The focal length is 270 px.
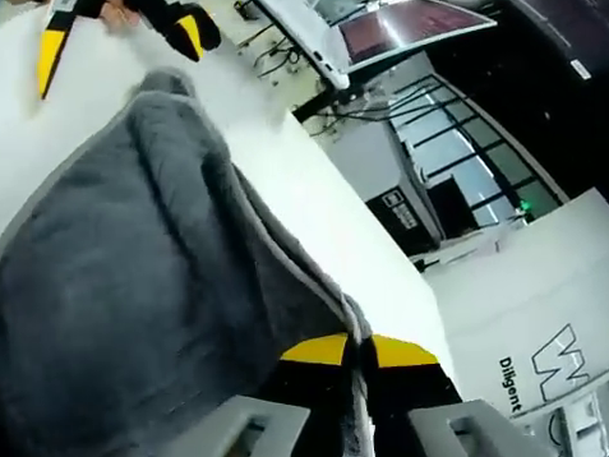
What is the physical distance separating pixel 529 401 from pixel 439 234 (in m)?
1.86

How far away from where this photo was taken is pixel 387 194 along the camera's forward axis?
2111mm

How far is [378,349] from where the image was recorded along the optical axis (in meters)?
0.09

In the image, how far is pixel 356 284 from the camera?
420 mm

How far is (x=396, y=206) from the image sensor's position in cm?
217.9

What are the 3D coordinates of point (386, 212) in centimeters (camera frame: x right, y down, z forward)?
(70.0, -13.5, 224.2)

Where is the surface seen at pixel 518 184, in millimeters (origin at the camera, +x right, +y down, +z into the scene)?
(3009, -605, 2905)

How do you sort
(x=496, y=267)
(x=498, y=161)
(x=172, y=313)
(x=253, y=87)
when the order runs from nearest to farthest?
1. (x=172, y=313)
2. (x=253, y=87)
3. (x=496, y=267)
4. (x=498, y=161)

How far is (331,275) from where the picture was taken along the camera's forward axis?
0.37 meters

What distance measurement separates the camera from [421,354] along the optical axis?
82 mm

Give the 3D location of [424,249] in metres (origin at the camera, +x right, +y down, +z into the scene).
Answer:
(1.179, 0.221, 2.482)

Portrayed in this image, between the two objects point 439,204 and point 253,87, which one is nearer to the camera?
point 253,87

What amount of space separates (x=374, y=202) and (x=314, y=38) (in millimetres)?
1950

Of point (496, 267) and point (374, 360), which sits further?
point (496, 267)

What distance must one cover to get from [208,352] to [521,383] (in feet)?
8.49

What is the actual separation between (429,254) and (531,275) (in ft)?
3.40

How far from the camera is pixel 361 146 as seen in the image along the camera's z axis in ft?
8.77

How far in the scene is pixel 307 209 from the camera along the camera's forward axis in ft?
1.28

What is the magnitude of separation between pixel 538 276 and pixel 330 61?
2.55 m

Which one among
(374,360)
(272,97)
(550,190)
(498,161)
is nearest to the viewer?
(374,360)

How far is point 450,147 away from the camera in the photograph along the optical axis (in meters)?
4.14

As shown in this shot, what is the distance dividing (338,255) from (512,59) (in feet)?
11.72
